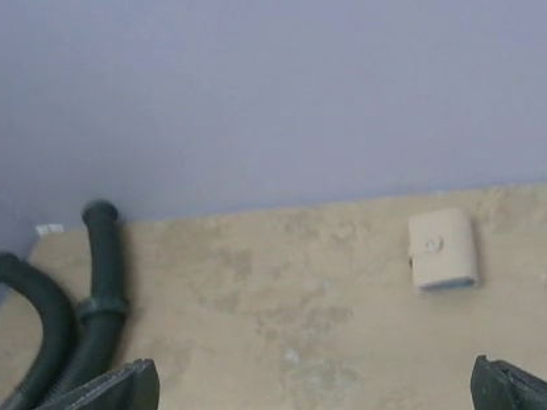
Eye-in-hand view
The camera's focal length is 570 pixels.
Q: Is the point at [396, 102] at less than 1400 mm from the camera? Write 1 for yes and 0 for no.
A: 1
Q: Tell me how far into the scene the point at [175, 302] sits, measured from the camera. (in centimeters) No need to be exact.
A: 80 cm.
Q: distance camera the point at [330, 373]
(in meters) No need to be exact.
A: 0.63 m.
